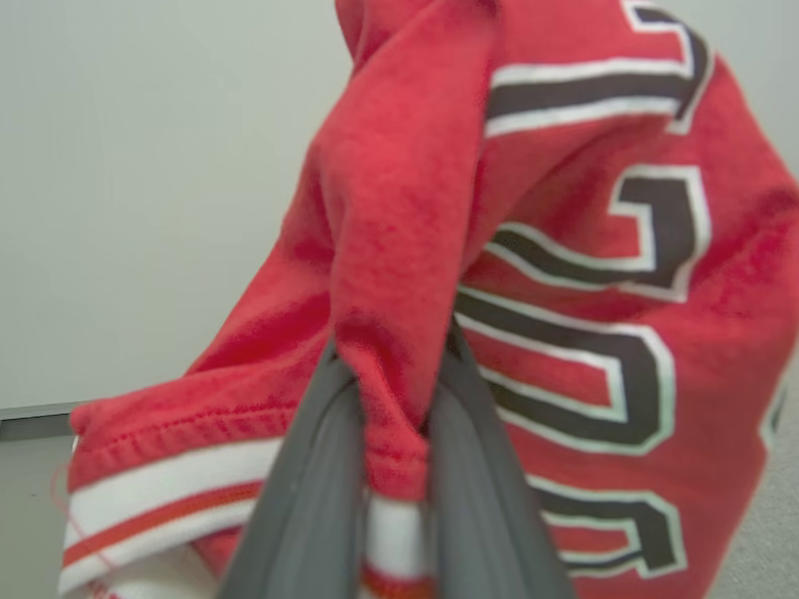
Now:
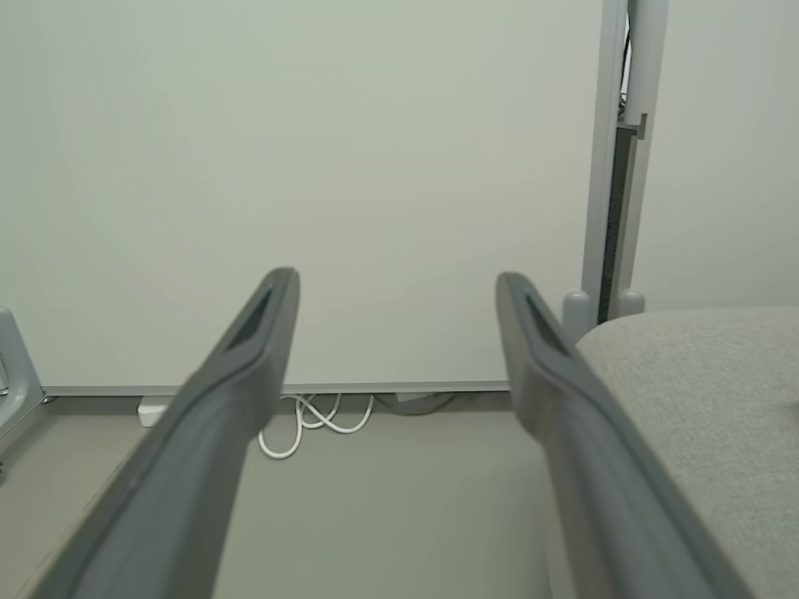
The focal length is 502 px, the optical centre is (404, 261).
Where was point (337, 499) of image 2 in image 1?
hidden
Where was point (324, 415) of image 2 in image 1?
hidden
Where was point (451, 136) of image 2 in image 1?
[263, 134]
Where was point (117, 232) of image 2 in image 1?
out of view
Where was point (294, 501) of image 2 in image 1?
hidden
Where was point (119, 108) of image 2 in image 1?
out of view
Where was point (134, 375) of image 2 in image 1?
out of view
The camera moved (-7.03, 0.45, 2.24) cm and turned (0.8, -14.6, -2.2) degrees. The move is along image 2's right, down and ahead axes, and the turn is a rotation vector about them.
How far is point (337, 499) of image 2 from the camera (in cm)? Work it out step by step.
Same point in image 1: hidden, so can't triangulate
Depth by eye ≈ 72.6 cm
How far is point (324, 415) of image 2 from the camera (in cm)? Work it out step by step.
Same point in image 1: hidden, so can't triangulate
Depth by eye ≈ 89.4 cm
